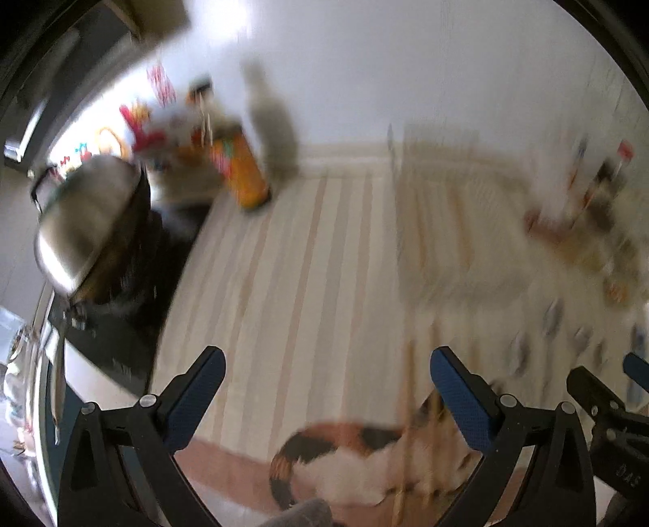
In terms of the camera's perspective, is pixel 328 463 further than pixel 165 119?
No

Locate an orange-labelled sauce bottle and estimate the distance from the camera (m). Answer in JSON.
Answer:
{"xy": [243, 174], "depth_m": 0.333}

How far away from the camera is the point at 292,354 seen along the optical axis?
0.281 meters

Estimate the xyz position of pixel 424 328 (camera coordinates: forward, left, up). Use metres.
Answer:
(0.269, -0.115, -0.063)

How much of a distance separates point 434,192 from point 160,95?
0.513 metres

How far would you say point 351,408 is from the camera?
24.2 cm

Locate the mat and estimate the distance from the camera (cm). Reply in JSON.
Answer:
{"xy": [365, 462], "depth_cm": 20.8}

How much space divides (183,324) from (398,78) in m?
0.472

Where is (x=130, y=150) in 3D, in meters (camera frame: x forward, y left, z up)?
(0.386, 0.456, 0.290)

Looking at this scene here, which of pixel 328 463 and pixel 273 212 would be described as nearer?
pixel 328 463

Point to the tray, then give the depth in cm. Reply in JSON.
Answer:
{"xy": [446, 227], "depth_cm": 32.7}

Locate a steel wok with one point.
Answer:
(85,219)

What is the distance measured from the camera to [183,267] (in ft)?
1.231

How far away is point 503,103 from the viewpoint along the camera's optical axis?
0.232 metres

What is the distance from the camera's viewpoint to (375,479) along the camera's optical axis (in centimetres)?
19.6

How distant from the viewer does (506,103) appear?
9.04 inches

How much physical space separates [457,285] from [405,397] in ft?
0.498

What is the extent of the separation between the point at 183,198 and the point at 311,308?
1.346 ft

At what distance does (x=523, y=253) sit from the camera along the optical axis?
286 mm

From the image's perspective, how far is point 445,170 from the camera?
1.205 feet
